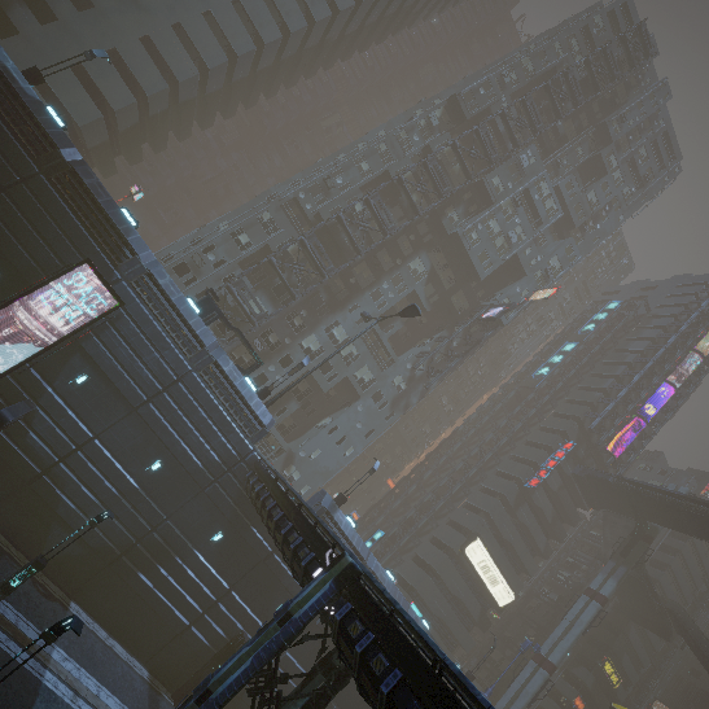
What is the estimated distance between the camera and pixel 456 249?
46.4m

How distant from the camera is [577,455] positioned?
2134 inches

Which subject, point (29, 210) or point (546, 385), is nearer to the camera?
point (29, 210)

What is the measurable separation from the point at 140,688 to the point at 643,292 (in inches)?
3314

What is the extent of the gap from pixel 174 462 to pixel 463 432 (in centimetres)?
5007

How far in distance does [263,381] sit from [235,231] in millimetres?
14064

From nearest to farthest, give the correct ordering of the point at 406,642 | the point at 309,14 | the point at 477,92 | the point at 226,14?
the point at 406,642
the point at 226,14
the point at 309,14
the point at 477,92

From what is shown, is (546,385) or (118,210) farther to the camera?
(546,385)

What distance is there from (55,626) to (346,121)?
8394 cm

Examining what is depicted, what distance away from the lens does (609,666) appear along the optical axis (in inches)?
2151

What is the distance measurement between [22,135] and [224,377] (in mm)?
15358

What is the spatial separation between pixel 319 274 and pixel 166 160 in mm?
39440

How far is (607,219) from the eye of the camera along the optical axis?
5920 cm

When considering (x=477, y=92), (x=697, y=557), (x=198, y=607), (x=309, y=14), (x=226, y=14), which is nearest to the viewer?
(x=198, y=607)

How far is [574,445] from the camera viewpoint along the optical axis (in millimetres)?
50686

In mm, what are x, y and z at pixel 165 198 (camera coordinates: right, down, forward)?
(-29292, -23853, 64160)

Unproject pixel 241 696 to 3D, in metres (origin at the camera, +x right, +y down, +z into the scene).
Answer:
(-7.02, 21.27, 24.67)

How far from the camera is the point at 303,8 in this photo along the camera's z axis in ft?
134

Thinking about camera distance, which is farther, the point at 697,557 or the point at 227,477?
the point at 697,557

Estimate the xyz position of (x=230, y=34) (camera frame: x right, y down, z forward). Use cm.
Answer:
(-1102, -2810, 3740)

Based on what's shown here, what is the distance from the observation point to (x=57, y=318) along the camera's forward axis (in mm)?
20604

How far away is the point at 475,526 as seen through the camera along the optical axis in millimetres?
47171

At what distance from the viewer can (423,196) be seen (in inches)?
1760
